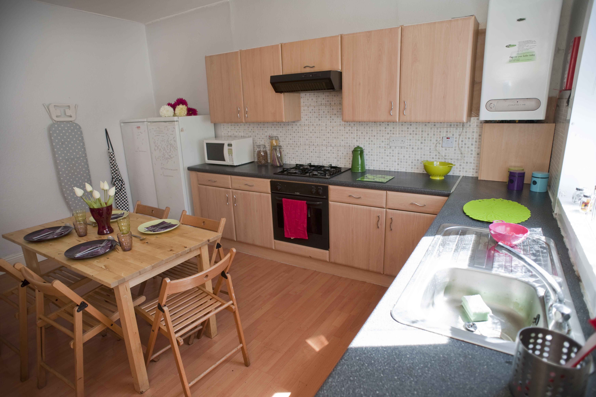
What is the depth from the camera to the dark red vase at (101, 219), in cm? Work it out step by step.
Edge pixels: (101, 207), (101, 235)
Physical size across the view ≈ 18.8 cm
Size in the image = 235 − 207 = 28 px
Focal length ≈ 330 px
Depth = focal length × physical size ÷ size in the image = 330 × 18.8 ÷ 28 = 221.6 cm
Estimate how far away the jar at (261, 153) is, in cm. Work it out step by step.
Edge pixels: (261, 144), (262, 164)
Physical size across the view ≈ 23.1 cm
Size in the image = √((262 − 261)² + (164 − 144)²) = 20 px
Depth = focal length × physical size ÷ size in the image = 330 × 23.1 ÷ 20 = 381.2 cm
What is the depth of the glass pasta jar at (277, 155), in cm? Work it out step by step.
Edge pixels: (277, 145), (277, 166)
Physical size across the view ≈ 22.4 cm
Size in the image = 166 − 145 = 21 px
Depth = focal length × physical size ÷ size in the image = 330 × 22.4 ÷ 21 = 352.0 cm
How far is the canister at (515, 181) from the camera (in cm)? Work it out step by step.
Edge pixels: (516, 169), (516, 190)
Physical size across the view ≈ 14.4 cm
Size in the image = 190 − 169 = 21 px
Depth = focal length × physical size ÷ size in the image = 330 × 14.4 ÷ 21 = 226.3 cm
